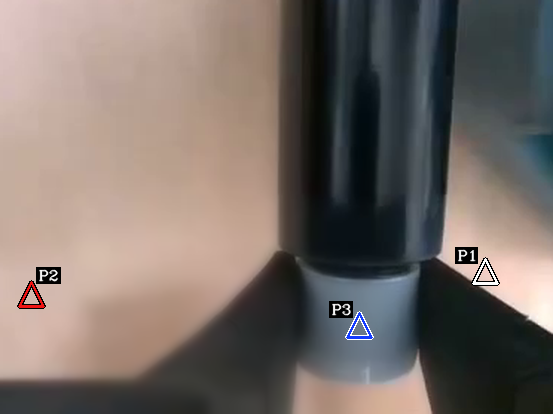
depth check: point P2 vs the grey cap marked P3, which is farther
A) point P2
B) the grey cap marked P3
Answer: A
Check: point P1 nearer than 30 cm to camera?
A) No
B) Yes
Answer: B
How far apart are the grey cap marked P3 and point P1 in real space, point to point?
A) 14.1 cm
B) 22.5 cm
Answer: A
